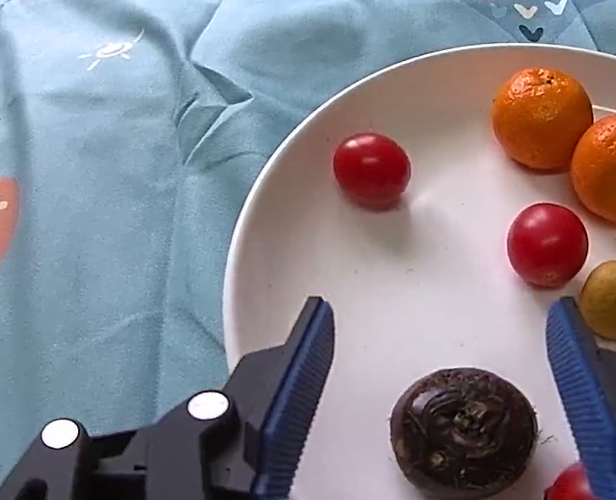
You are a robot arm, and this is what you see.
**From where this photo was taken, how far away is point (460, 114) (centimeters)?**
22.6 cm.

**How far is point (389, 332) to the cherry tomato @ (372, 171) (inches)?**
2.4 in.

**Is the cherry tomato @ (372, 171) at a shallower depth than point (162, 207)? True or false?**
True.

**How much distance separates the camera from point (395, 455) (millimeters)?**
143 mm.

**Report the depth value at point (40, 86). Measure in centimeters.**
28.6 cm.

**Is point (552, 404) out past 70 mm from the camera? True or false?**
True.

